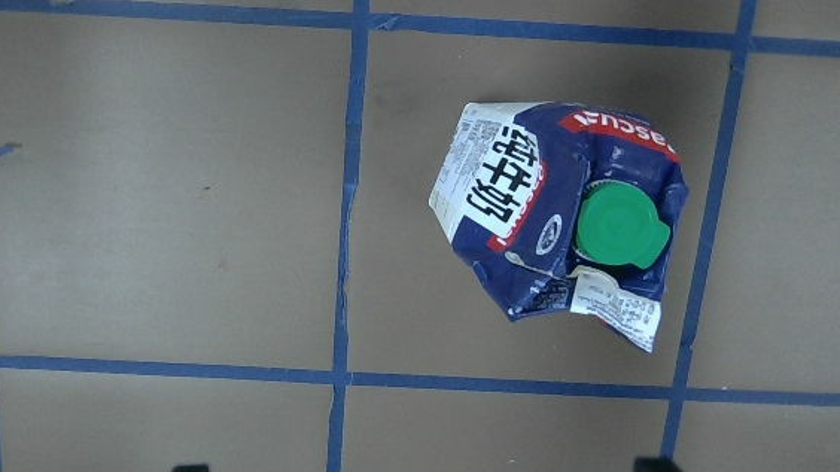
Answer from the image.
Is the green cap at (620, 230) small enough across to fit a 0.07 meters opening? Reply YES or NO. YES
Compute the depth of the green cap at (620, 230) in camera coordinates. 0.26 meters
